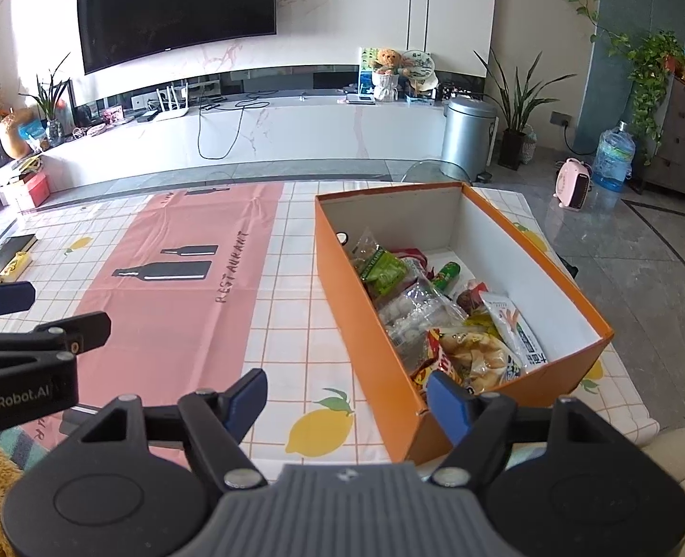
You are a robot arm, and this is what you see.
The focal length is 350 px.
Tell me which of the spot at 590,68 and the snacks at 449,314 sits nearer to the lens. -> The snacks at 449,314.
Please estimate how far the spot at 590,68 lies from the snacks at 449,314. A rough figure will do. Don't use digits. -> Two hundred forty-two centimetres.
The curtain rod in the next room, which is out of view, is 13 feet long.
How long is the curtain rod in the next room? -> 13 feet
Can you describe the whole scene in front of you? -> An open orange box with a white interior, filled with packaged snacks, sits on a table covered by a white checked cloth with lemon prints and a pink panel with bottle pictures. Black gripper parts are visible along the bottom and left edges. Behind the table is a living room with a TV on the wall, a long white media console, potted plants, a metal bin and a large water bottle on a shiny grey floor.
how far away is the green packet at 385,269 from the camera in this shot
A rough figure will do. Don't use digits. -> Forty centimetres.
In this photo, does the white packet at 515,326 lie less than 60 centimetres from the point the shot was taken from? -> Yes.
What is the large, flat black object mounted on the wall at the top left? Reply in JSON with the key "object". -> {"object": "television"}
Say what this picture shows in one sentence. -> A robot's black grippers are at a table holding an open orange box of packaged snacks, with a living room in the background.
